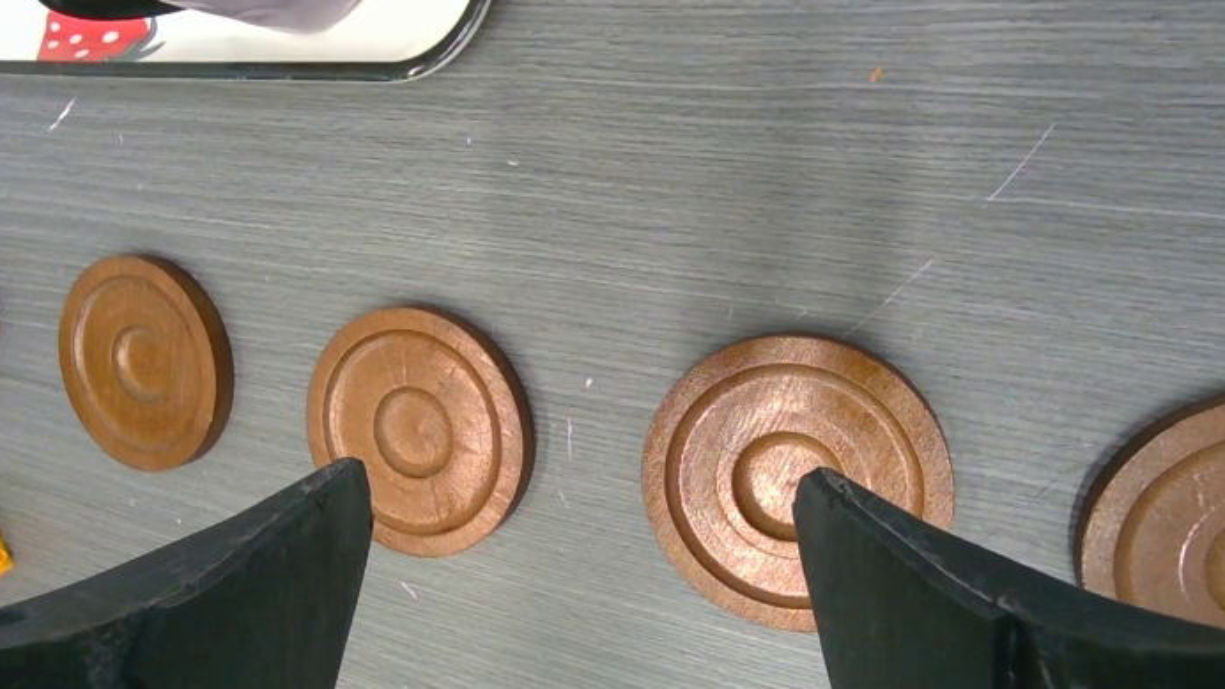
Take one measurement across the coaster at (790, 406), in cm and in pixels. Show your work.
Physical size ≈ 10.7 cm
Edges: (672, 559), (905, 383)
Apparent size = √((905 − 672)² + (559 − 383)²) = 292 px
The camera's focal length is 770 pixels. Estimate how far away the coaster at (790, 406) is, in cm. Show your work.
Distance = focal length × physical size ÷ apparent size = 770 × 10.7 ÷ 292 = 28.2 cm
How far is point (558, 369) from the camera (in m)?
0.310
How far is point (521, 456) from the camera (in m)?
0.311
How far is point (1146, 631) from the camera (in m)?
0.069
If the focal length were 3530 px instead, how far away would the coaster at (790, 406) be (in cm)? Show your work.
Distance = focal length × physical size ÷ apparent size = 3530 × 10.7 ÷ 292 = 129.4 cm
